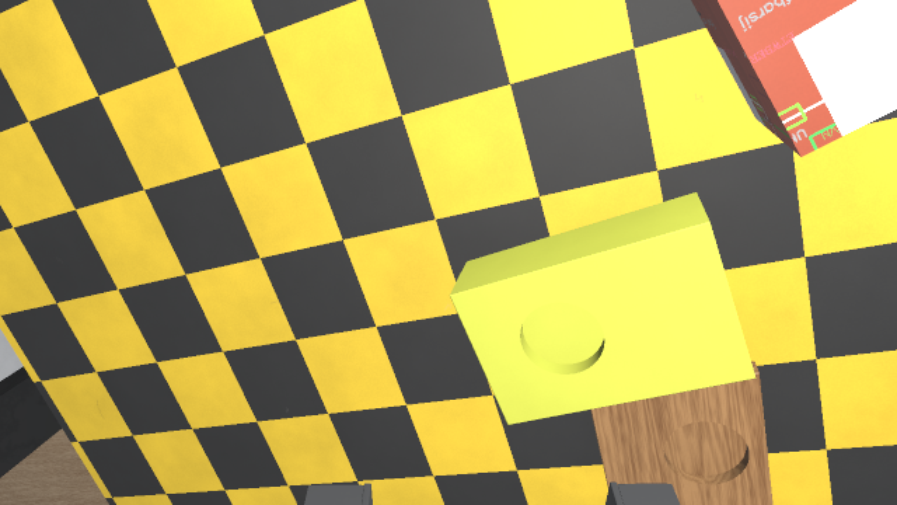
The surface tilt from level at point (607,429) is 0°.
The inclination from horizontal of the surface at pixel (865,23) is 0°.
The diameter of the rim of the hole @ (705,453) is 1.5 inches.
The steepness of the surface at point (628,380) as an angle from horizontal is 0°.
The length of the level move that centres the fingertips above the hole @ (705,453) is 5.8 inches.
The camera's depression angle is 63°.
